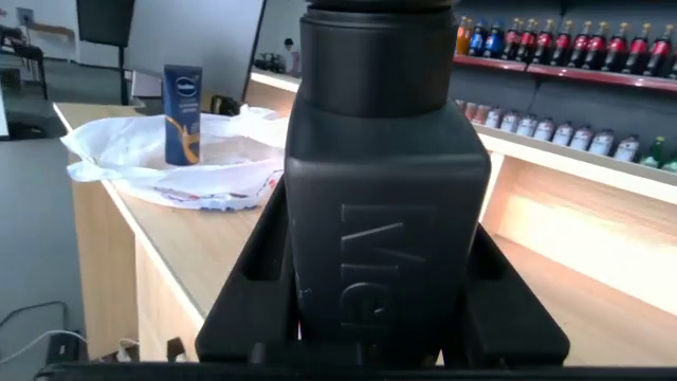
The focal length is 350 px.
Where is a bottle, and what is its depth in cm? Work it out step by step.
Location: (617, 51)
Opposite edges: (611, 71), (626, 22)
Span in pixels = √((626 - 611)² + (71 - 22)²) = 51 px
Physical span ≈ 21.1 cm
Distance = focal length · physical span / span in pixels = 350 · 21.1 / 51 = 144.8 cm
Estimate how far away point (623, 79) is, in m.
1.44
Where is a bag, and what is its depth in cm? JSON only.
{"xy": [226, 183], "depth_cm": 46.9}
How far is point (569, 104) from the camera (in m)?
1.77
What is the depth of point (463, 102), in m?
2.04
